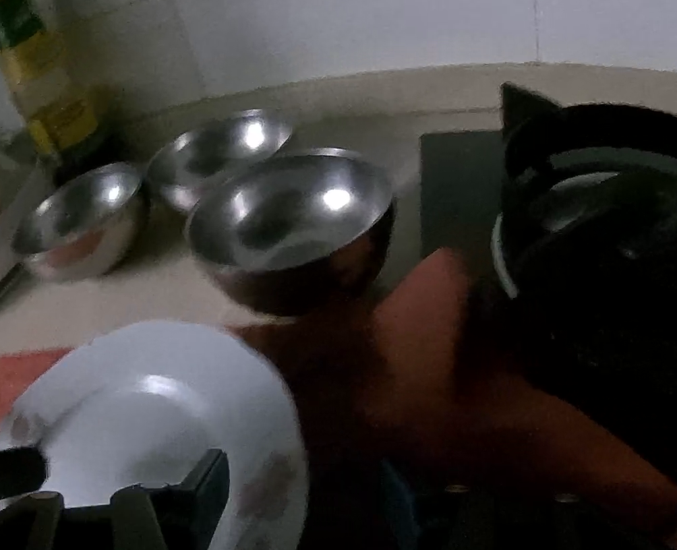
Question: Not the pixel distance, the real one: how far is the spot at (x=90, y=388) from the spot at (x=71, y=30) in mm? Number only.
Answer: 432

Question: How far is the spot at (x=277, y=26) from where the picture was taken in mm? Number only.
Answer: 434

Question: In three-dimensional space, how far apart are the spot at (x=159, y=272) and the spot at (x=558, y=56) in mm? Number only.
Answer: 404

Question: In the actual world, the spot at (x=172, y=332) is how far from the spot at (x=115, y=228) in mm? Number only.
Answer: 183

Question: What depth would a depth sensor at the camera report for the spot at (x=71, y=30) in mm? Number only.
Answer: 434

